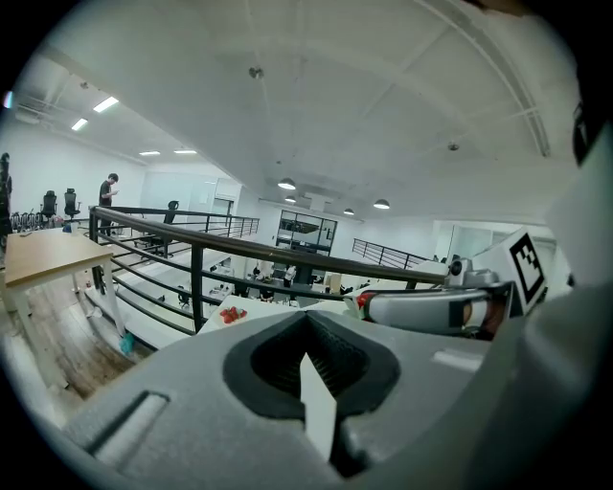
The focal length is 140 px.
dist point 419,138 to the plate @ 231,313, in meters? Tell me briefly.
About 4.33 meters apart.
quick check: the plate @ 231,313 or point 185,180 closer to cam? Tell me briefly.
The plate @ 231,313 is closer.
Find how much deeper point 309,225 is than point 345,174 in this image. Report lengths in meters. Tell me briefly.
Close to 2.61 meters.
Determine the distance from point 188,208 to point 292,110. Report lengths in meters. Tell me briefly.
Roughly 4.92 meters in a straight line.
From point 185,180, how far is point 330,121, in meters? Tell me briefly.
roughly 5.54 meters
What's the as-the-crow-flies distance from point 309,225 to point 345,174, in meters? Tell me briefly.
It comes to 3.32 meters.
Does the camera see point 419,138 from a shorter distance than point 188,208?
yes
